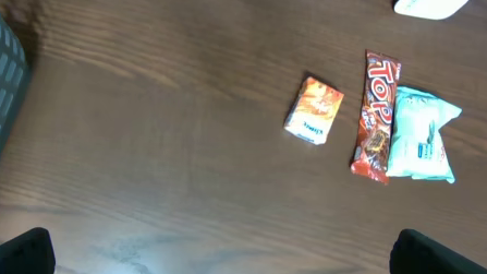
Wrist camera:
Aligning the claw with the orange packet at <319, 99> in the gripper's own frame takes 12.8 centimeters to the right and 10.4 centimeters down.
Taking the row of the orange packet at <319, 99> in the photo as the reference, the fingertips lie below it.
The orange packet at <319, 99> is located 39.2 centimeters from the end effector's fingertips.
